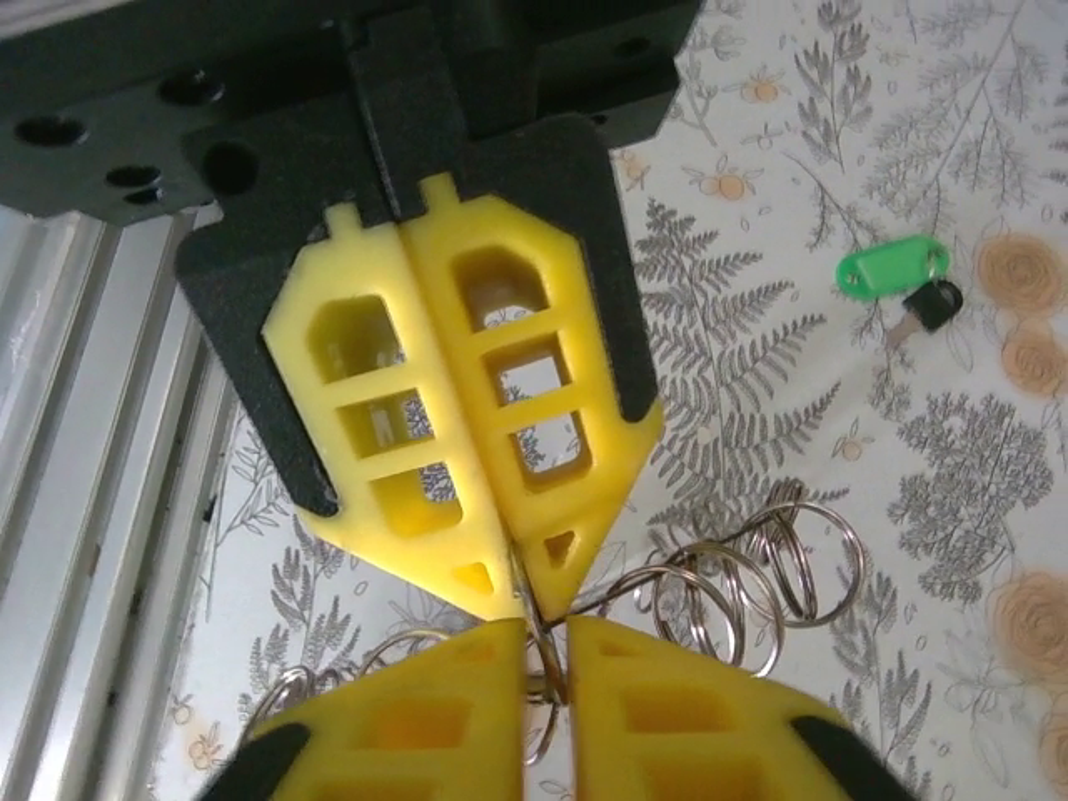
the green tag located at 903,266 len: 0.048 metres
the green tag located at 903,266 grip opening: 0.022 metres
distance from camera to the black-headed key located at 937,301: 0.269 metres
